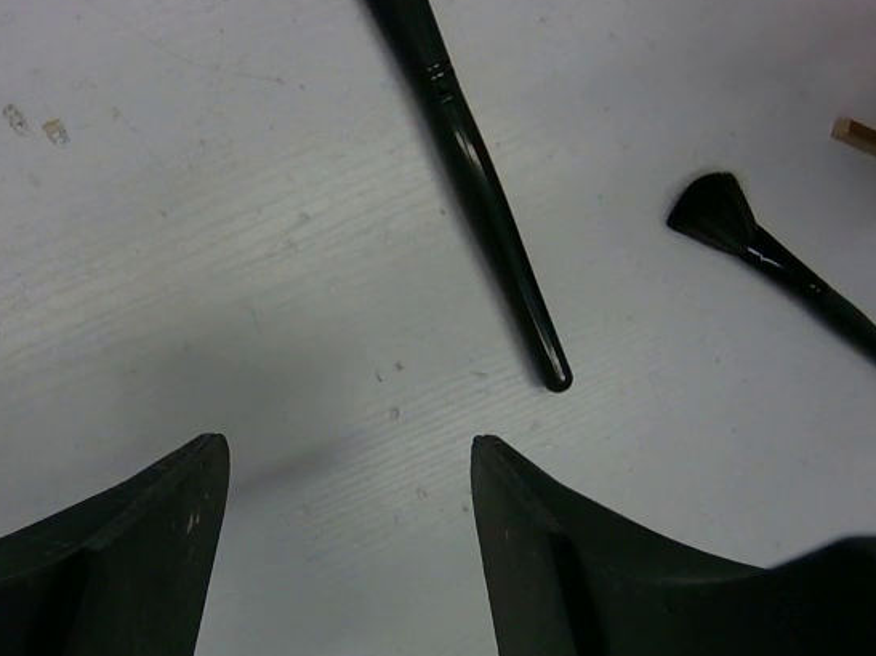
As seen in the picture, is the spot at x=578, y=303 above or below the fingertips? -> above
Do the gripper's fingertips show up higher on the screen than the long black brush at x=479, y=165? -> no
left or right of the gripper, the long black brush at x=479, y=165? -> right
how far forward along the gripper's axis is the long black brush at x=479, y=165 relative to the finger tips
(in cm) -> 10.1
